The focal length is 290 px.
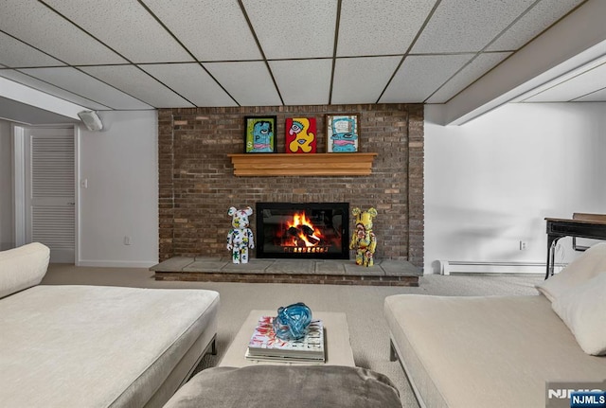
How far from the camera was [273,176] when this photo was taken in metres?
4.04

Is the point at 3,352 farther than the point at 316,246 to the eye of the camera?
No

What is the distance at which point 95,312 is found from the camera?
4.78ft

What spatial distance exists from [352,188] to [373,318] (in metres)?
1.91

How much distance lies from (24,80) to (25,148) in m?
1.81

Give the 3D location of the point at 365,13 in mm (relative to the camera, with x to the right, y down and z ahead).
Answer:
(417, -1261, 1924)

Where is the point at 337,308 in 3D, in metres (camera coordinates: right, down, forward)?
(0.33, 0.98, 2.73)

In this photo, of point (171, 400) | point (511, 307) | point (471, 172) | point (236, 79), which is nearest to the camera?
point (171, 400)

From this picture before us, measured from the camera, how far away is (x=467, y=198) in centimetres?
388

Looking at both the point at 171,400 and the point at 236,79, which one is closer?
the point at 171,400

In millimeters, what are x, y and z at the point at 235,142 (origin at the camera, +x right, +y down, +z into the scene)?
(-949, -863, 4070)

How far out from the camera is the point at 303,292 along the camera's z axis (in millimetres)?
3146

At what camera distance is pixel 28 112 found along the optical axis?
11.8 ft

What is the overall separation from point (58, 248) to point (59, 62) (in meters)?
2.99

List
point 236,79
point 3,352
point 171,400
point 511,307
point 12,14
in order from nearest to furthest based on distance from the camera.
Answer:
point 171,400
point 3,352
point 511,307
point 12,14
point 236,79

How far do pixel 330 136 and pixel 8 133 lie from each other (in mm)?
4766

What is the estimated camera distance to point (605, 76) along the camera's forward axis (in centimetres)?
292

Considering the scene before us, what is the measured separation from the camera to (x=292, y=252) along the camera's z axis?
403 cm

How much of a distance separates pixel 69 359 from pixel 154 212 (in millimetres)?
3376

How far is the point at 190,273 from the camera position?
3539 millimetres

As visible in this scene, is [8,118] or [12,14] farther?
[8,118]

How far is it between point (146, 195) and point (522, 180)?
5133 mm

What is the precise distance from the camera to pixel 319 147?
397cm
